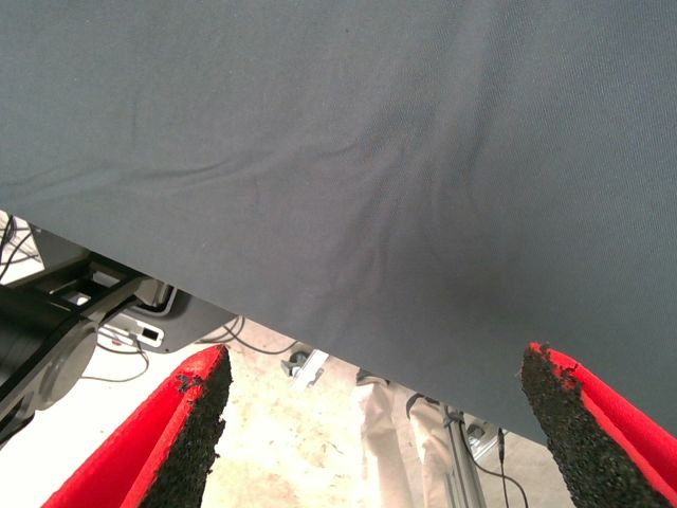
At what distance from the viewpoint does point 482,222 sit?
24.4 centimetres

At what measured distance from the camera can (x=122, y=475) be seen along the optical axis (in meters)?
0.061

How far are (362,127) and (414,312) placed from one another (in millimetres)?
124

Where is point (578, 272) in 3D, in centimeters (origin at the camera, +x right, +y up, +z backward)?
(14.8, -0.7, -25.4)

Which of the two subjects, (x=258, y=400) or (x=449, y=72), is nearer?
(x=449, y=72)

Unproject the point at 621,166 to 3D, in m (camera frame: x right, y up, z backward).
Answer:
(0.156, 0.053, -0.226)

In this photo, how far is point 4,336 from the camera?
0.475 metres

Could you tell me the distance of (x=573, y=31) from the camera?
7.82 inches

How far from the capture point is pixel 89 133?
232mm

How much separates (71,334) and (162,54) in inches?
16.96

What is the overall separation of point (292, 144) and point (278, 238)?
59 mm

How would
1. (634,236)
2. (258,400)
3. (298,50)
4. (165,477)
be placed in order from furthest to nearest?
(258,400), (634,236), (298,50), (165,477)

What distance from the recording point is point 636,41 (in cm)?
20.0

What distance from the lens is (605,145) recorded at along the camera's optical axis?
0.221 meters

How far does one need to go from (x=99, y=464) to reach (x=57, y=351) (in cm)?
52.6

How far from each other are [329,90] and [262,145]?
4.8 centimetres

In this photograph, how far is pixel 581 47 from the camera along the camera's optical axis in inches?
7.93

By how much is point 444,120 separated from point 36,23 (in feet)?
0.717

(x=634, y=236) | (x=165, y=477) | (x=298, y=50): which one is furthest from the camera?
(x=634, y=236)

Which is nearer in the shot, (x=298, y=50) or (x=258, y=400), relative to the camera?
(x=298, y=50)

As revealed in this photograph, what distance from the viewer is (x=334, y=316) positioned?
0.915 feet

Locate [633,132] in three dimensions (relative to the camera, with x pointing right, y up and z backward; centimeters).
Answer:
(15.7, 6.9, -21.7)

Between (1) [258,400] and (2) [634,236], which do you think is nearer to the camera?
(2) [634,236]
